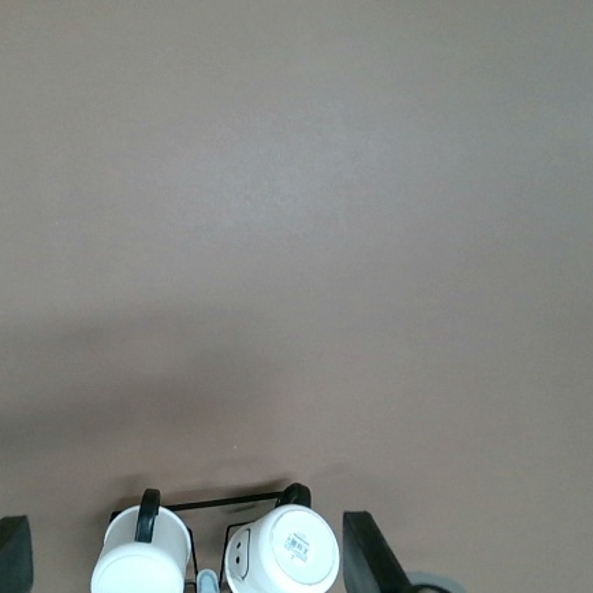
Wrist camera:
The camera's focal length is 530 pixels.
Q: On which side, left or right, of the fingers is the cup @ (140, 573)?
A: left
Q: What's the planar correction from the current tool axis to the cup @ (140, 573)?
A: Left: 0.062 m / down: 0.197 m.
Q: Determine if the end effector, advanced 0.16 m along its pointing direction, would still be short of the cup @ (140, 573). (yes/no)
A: Yes.
